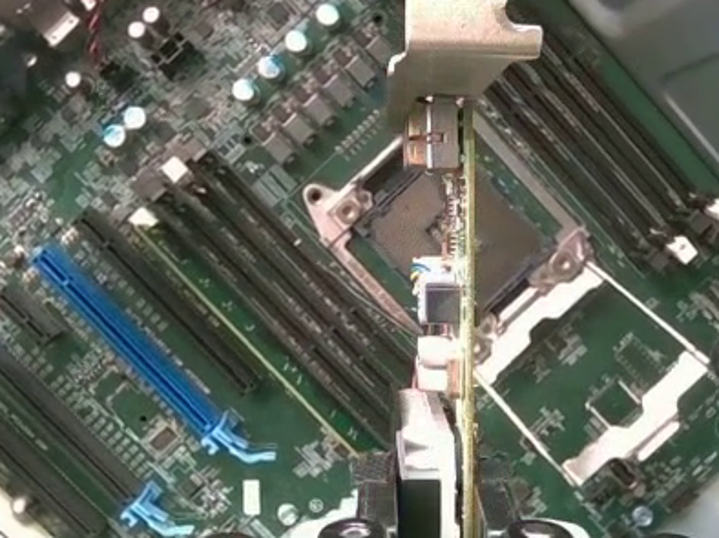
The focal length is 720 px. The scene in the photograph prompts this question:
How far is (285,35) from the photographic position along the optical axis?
0.874ft

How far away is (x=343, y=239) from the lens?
0.271 m

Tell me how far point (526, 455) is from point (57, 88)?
0.226 metres

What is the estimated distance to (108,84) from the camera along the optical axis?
0.268 metres

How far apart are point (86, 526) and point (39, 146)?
0.467 ft

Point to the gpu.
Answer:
(444, 294)

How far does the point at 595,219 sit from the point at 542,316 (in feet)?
0.143

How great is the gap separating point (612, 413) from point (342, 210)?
0.433ft

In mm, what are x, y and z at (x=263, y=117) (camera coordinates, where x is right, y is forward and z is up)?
(-35, 269, 56)

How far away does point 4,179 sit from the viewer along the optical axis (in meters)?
0.271

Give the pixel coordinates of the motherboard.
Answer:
[177, 274]

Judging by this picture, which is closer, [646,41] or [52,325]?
[646,41]

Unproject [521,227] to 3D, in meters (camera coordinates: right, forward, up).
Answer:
(0.061, 0.270, 0.016)

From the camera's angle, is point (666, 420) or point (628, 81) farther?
point (628, 81)

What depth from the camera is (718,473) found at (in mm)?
286

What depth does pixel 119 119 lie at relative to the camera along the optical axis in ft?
0.884

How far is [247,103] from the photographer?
26.5 centimetres

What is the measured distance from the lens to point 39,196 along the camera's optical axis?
0.271m

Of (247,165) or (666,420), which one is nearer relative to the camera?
(666,420)
